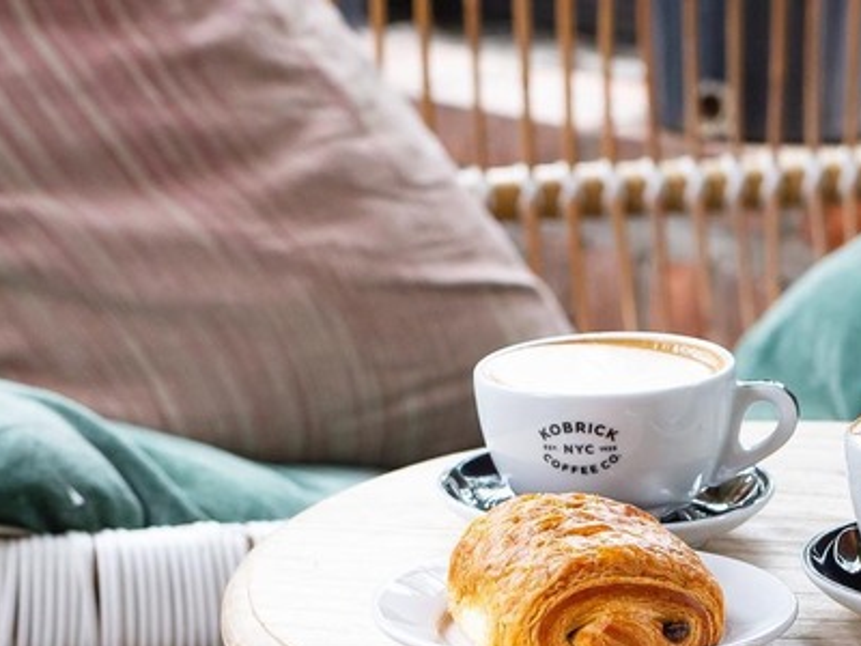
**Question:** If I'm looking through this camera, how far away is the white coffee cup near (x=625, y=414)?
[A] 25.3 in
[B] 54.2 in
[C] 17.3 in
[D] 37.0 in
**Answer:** [B] 54.2 in

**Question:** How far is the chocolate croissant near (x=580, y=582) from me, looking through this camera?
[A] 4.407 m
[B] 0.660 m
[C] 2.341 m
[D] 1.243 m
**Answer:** [D] 1.243 m

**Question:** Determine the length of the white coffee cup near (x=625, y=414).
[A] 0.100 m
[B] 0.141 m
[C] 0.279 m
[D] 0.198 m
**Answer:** [B] 0.141 m

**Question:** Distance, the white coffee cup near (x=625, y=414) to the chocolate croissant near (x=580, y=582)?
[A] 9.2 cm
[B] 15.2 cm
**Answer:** [B] 15.2 cm

